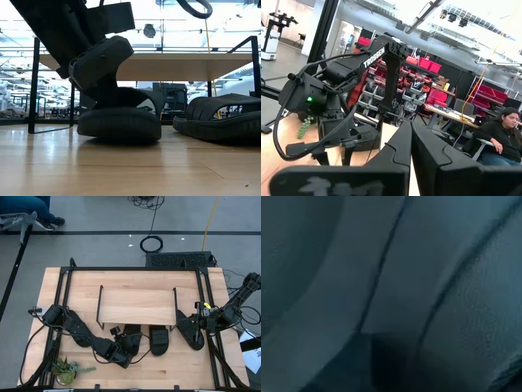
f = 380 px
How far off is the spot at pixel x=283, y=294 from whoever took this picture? 16.0 cm
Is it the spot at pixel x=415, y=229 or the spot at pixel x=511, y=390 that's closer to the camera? the spot at pixel x=511, y=390
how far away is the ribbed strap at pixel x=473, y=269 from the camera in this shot 9.1 cm
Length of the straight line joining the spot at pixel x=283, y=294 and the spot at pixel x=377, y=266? 6.6 cm
